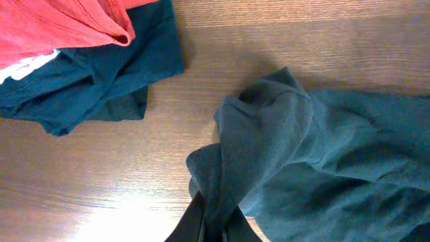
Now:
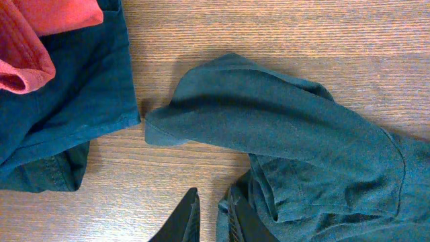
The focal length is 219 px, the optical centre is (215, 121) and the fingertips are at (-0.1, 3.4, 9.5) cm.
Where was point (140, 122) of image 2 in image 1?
[183, 72]
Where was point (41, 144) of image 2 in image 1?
[123, 84]
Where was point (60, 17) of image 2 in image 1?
out of view
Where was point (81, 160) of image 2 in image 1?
[143, 100]
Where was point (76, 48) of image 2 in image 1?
[141, 18]
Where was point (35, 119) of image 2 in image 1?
[119, 67]
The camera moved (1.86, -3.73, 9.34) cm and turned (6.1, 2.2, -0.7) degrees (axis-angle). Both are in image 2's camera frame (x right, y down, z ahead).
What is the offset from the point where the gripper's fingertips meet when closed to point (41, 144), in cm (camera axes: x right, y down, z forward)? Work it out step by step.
Same point in image 1: (123, 84)
Lens distortion: small
Without the rotation = (123, 84) rotated by (-6.1, -2.2, 0.7) degrees = (114, 106)
Disparity in x = 114 − 41 = 73 px
Pixels from centre = 114 − 215 = -101 px
Depth = (focal length × move right − pixels from centre × move ahead) ÷ disparity = (219 × 1.86 − (-101) × 9.34) ÷ 73 = (407.34 − (-943.34)) ÷ 73 = 1350.68 ÷ 73 = 18.5 cm
Right of the camera ≈ -15.0 cm
Down from the camera ≈ 1.9 cm
From the fingertips = (right, down, depth) − fingertips = (-15.0, 1.9, 18.5) − (-0.1, 3.4, 9.5) = (-14.9, -1.5, 9.0) cm
Between the fingers? no
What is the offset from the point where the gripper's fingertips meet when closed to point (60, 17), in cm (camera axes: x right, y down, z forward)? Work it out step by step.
Same point in image 1: out of view, so can't triangulate
Depth by eye ≈ 15.7 cm
Right of the camera ≈ -11.3 cm
Down from the camera ≈ -7.5 cm
From the fingertips = (right, down, depth) − fingertips = (-11.3, -7.5, 15.7) − (-0.1, 3.4, 9.5) = (-11.2, -10.9, 6.2) cm
Between the fingers? no
